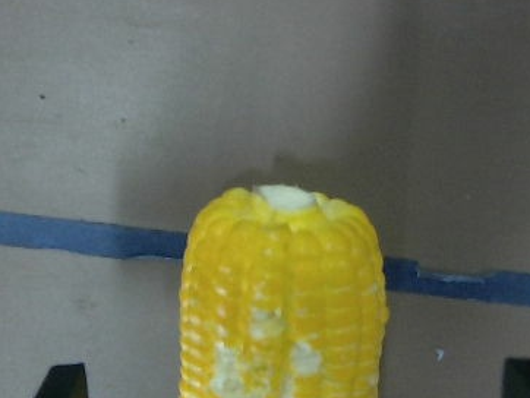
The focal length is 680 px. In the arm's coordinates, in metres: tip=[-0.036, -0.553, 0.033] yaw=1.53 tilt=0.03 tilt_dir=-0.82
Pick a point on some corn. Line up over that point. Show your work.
Corn: pixel (283, 284)
Where the gripper would land: (289, 377)
Error right in the picture ≈ -0.001 m
Error up in the picture ≈ 0.027 m
Picture right, in the arm's axes = (cos(yaw), sin(yaw)) = (cos(1.53), sin(1.53)) = (0.041, 0.999)
Picture up, in the arm's axes = (-sin(yaw), cos(yaw)) = (-0.999, 0.041)
Move = error right · picture right + error up · picture up = -0.001 · (0.041, 0.999) + 0.027 · (-0.999, 0.041) = (-0.027, 0.000) m
Goal = tip + move = (-0.036, -0.553) + (-0.027, 0.000) = (-0.063, -0.553) m
Length of the move = √((-0.027)² + 0.000²) = 0.027 m
Lined up to begin with (within 0.02 m)? 0.027 ≥ 0.02, so no
